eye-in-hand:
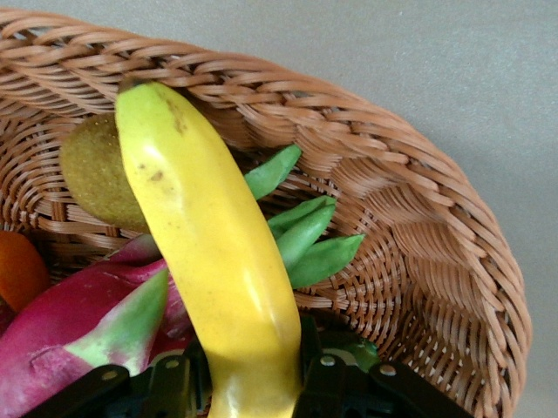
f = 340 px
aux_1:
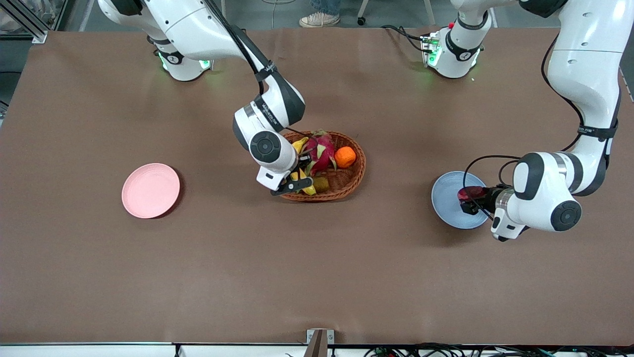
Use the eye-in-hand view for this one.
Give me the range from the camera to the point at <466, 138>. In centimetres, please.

17.0 centimetres

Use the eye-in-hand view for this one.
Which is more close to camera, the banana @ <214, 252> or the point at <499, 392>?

the banana @ <214, 252>

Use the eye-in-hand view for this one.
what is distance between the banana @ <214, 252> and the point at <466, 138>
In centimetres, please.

14.0 centimetres

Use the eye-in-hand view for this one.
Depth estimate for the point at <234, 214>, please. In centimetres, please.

10.7 centimetres

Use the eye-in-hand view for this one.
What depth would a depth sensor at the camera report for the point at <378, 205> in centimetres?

16.3 centimetres

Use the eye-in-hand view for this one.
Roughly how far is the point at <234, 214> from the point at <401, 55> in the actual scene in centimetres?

11.9 centimetres

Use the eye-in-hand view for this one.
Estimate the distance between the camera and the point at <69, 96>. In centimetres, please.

14.7 centimetres

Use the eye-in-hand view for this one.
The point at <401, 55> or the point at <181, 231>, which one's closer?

the point at <181, 231>

